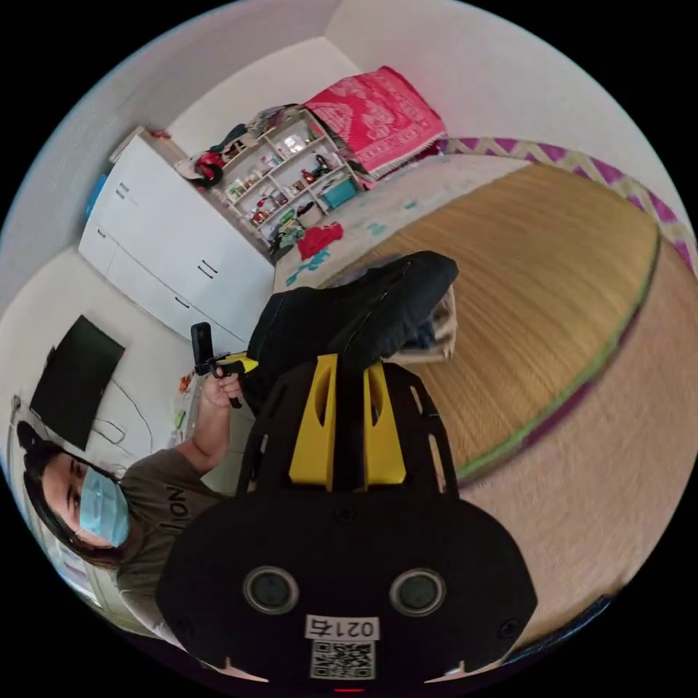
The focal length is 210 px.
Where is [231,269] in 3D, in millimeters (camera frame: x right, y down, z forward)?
(-1140, -809, 1672)

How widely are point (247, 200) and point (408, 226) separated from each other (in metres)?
2.00

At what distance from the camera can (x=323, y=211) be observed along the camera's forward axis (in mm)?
1924

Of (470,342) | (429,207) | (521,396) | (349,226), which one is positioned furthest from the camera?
(349,226)

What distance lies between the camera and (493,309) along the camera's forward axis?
0.42m

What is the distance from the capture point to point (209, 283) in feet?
5.56

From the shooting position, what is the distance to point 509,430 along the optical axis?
11.49 inches

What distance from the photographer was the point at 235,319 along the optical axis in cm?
205.7

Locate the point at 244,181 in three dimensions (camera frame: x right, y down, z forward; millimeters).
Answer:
(-1137, -1835, 1553)

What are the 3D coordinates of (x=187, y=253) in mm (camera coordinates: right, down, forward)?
(-1531, -942, 1422)

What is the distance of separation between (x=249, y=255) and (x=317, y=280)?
44.40 inches

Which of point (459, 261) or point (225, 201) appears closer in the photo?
point (459, 261)

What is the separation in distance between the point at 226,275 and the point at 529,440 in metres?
2.27

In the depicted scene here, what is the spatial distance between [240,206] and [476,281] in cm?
243.6

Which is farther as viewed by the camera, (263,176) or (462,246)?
(263,176)

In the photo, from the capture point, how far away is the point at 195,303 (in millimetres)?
1778

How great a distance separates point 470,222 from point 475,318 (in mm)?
496

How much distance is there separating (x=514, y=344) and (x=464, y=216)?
2.102 feet

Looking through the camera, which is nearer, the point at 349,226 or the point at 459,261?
the point at 459,261

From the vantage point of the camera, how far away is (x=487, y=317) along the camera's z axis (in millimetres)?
424

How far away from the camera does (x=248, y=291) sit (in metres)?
1.87

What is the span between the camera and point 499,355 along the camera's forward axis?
0.37m

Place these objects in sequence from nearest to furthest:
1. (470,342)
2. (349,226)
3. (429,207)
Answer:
1. (470,342)
2. (429,207)
3. (349,226)
